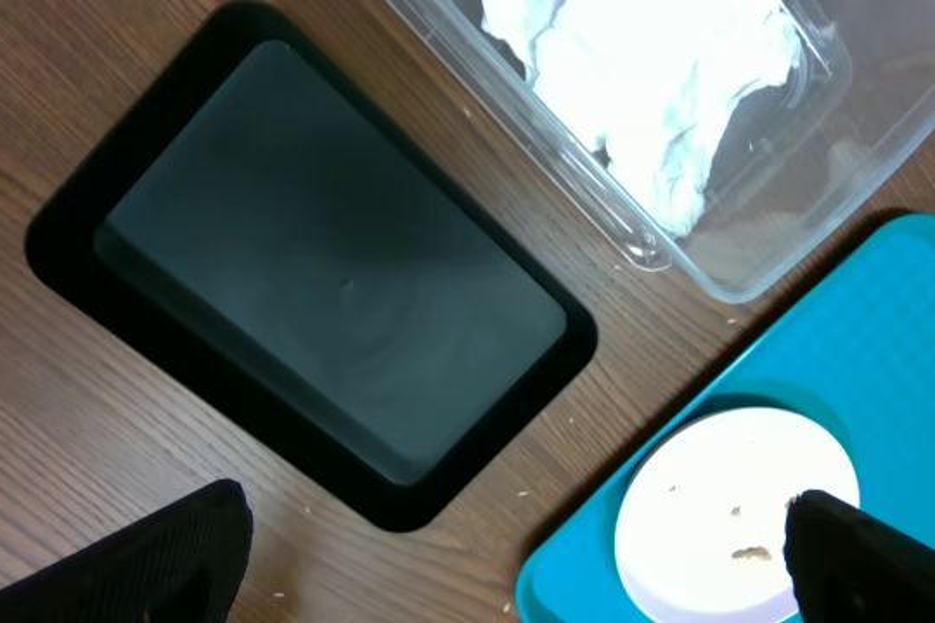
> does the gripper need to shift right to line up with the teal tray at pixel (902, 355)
yes
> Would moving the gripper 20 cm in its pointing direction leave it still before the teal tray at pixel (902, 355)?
yes
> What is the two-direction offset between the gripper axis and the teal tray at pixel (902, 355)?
28.4 cm right, 13.8 cm down
